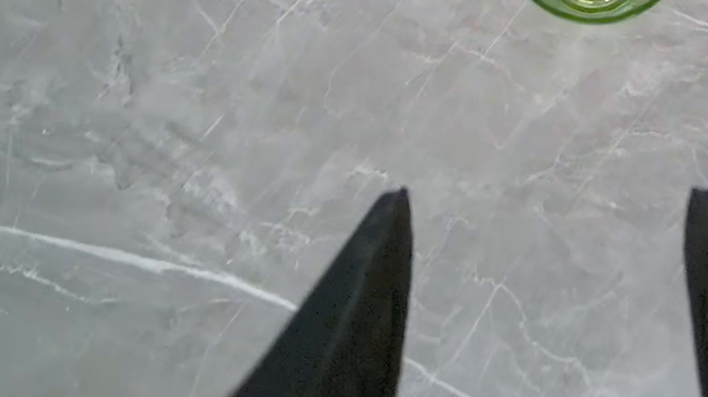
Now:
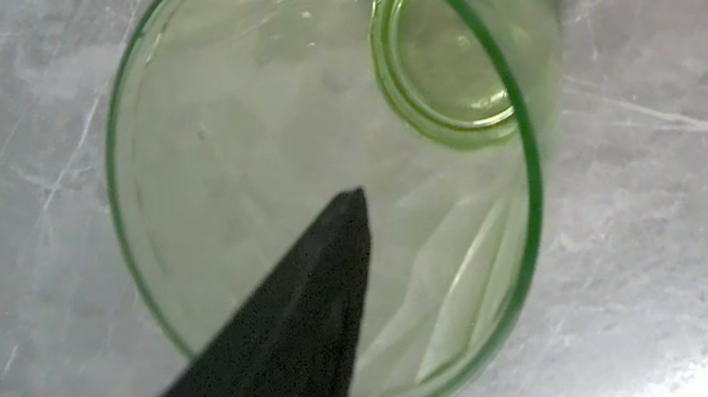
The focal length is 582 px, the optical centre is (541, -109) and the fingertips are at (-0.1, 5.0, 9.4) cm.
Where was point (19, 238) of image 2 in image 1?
[250, 40]
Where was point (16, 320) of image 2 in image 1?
[227, 97]
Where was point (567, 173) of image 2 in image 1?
[637, 47]
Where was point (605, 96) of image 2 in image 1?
[666, 6]
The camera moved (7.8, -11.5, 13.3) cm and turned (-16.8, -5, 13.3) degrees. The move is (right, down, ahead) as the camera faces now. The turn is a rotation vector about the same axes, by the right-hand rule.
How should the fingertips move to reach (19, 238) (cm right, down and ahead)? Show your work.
Match in image 1: (250, 40)
Lens distortion: small
Corrected for the turn = (250, 40) rotated by (16.8, 5, -13.3) degrees = (341, -83)
Parallax in x = 341 - 19 = 322 px
Pixels from centre = 341 - 541 = -200 px
Depth = (focal length × move right - pixels from centre × move ahead) / parallax = (582 × 7.8 - (-200) × 13.3) / 322 = (4539.6 - (-2660)) / 322 = 7199.6 / 322 = 22.4 cm
Right of the camera ≈ -20.3 cm
Down from the camera ≈ 12.6 cm
From the fingertips = (right, down, depth) - fingertips = (-20.3, 12.6, 22.4) - (-0.1, 5.0, 9.4) = (-20.2, 7.6, 13.0) cm
Would the fingertips close on that exact spot? no
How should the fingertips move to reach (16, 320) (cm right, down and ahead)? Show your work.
Match in image 1: (227, 97)
Lens distortion: small
Corrected for the turn = (227, 97) rotated by (16.8, 5, -13.3) degrees = (339, -31)
Parallax in y = -31 - 320 = -351 px
Pixels from centre = -31 - (-109) = 78 px
Depth = (focal length × move down - pixels from centre × move ahead) / parallax = (582 × (-11.5) - 78 × 13.3) / (-351) = (-6693 - 1037.4) / (-351) = -7730.4 / (-351) = 22.0 cm
Right of the camera ≈ -20.0 cm
Down from the camera ≈ 15.2 cm
From the fingertips = (right, down, depth) - fingertips = (-20.0, 15.2, 22.0) - (-0.1, 5.0, 9.4) = (-19.9, 10.2, 12.6) cm
Would the fingertips close on that exact spot? no
